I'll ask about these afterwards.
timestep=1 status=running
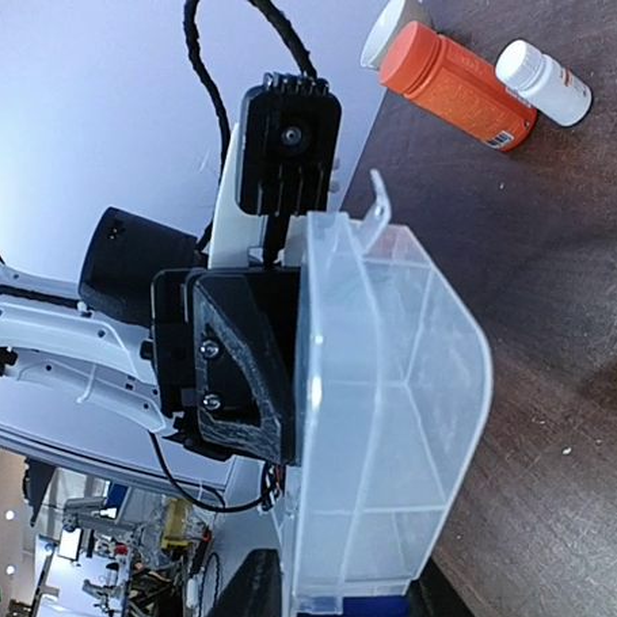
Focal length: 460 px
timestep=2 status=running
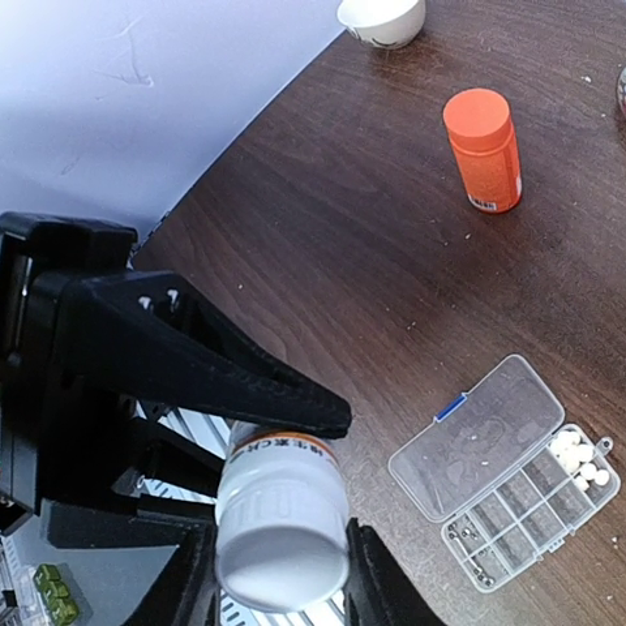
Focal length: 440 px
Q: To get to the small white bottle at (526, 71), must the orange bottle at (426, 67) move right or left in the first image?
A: right
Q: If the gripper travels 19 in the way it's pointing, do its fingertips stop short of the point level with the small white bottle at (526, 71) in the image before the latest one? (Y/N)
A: N
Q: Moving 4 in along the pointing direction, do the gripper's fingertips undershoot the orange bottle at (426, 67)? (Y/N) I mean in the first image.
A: Y
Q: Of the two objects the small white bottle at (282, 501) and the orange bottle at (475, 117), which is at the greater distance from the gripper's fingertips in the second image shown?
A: orange bottle
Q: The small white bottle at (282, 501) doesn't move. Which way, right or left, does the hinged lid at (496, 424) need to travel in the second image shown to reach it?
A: left
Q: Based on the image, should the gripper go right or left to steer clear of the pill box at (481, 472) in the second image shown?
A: left
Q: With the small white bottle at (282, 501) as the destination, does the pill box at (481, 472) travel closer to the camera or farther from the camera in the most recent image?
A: closer
